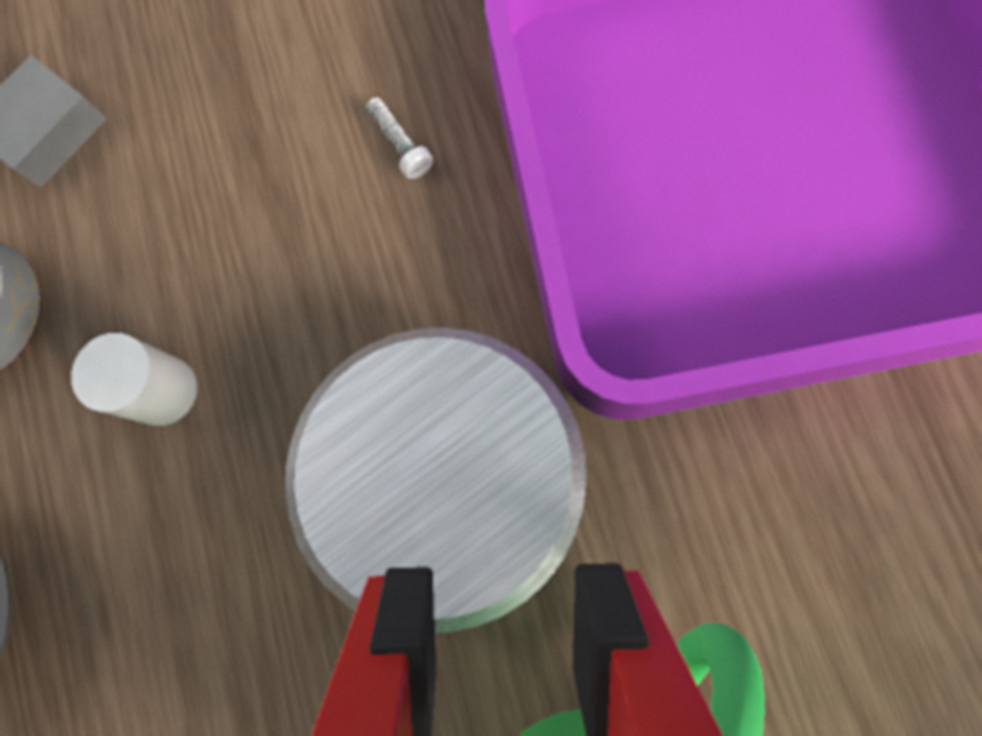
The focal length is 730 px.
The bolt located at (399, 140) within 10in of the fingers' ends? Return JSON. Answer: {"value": true}
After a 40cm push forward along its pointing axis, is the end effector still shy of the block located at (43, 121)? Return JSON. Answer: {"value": false}
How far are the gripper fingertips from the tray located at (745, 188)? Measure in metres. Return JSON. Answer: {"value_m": 0.191}
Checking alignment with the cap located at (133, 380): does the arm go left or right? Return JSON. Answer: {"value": "left"}
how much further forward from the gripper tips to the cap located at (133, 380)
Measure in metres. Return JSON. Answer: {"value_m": 0.119}
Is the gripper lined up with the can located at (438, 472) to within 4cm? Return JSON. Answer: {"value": true}
